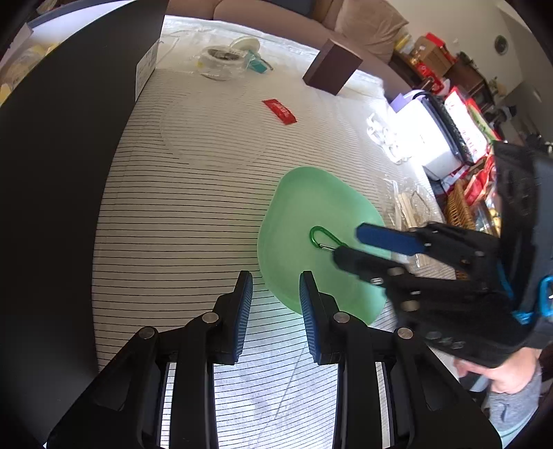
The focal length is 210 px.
**Please compare the point at [351, 238] and the point at [155, 198] and say which is nearer to the camera.**
The point at [155, 198]

**The point at [115, 334] — depth, in mm?**
94mm

**Where along the depth axis is the point at [418, 240], counting from the camera, in mm?**
132mm

**Guess how far the point at [109, 270] is from the lens. In mm, please.**
108mm

